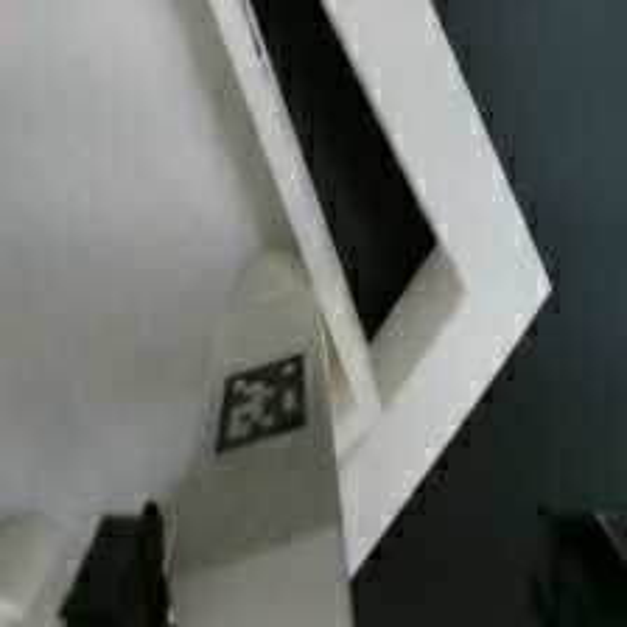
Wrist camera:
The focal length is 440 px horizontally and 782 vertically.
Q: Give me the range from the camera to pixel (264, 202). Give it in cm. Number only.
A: 14.9
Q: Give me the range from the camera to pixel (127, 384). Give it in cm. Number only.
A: 15.8
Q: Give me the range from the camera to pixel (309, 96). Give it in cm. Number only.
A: 14.4
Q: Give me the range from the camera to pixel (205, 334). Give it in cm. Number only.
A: 15.7
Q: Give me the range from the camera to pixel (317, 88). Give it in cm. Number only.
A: 14.4
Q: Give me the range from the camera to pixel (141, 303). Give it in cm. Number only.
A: 15.3
